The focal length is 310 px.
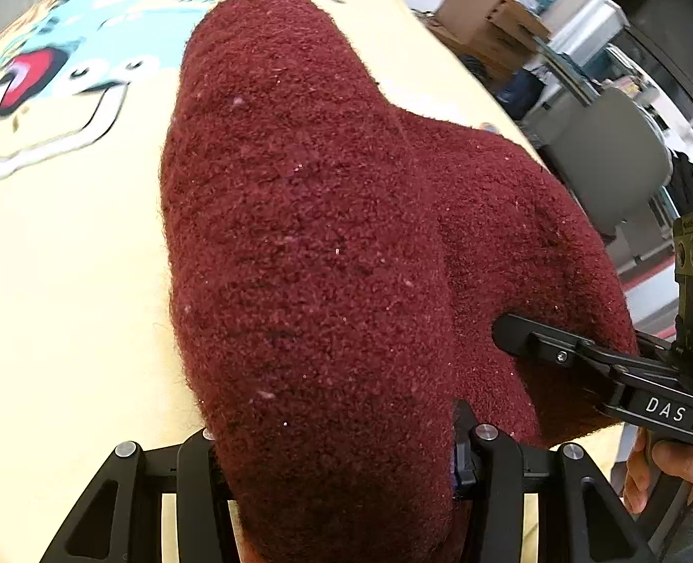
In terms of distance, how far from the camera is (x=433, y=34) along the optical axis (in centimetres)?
116.0

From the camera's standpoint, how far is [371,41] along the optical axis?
0.475m

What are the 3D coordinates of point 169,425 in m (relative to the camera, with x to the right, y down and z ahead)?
(-0.104, 0.084, 0.147)

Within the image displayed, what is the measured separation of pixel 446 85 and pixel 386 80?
195 millimetres

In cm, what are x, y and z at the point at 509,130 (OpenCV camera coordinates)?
(34.5, -32.3, 53.7)

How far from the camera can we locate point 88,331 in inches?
5.69

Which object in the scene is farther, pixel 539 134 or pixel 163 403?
pixel 539 134

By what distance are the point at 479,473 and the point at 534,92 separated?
196.5cm

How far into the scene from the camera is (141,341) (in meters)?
0.159

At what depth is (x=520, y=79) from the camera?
1.247 m

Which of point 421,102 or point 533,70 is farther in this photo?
point 533,70

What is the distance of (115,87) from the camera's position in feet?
0.715

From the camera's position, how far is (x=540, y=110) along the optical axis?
1.444 m

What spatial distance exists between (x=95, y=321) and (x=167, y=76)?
276 mm

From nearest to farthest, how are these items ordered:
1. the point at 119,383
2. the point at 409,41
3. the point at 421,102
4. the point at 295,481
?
the point at 295,481, the point at 119,383, the point at 421,102, the point at 409,41

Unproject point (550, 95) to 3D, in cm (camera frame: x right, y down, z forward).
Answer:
(125.5, -116.1, 135.6)

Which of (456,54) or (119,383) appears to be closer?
(119,383)

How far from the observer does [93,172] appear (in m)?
0.180

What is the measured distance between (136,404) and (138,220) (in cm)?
12.6

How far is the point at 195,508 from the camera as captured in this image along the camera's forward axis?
4.7cm

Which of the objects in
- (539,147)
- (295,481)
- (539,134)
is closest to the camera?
(295,481)

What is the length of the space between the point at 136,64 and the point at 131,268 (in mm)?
286

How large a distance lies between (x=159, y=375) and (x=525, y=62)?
86.88 inches
